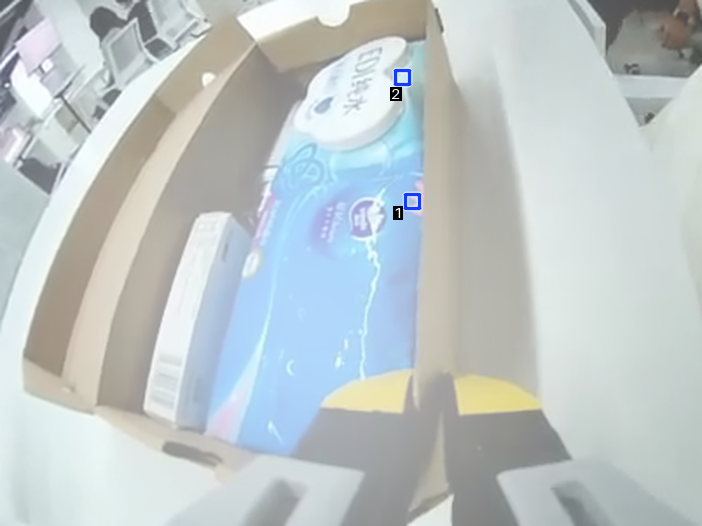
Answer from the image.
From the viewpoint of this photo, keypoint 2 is 8.0 in away.
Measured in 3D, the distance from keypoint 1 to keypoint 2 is 3.9 in.
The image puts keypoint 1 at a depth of 6.2 in.
